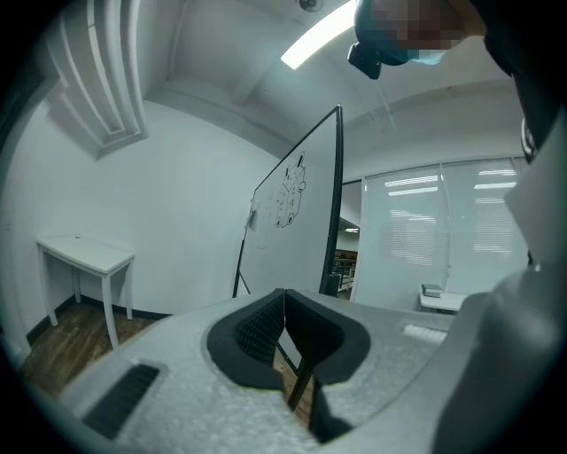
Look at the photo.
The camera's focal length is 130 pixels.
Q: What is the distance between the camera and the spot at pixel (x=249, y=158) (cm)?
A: About 173.3 centimeters from the camera.
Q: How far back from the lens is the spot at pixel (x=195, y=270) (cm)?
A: Looks like 129.2 centimeters.
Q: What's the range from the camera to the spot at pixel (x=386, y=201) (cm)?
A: Maybe 152.4 centimeters.
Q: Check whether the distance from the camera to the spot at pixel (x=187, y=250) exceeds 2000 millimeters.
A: No.
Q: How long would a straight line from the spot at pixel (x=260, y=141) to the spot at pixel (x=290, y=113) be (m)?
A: They're about 0.866 meters apart.
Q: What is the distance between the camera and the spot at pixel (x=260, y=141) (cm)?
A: The spot at pixel (x=260, y=141) sits about 192.6 centimeters away.
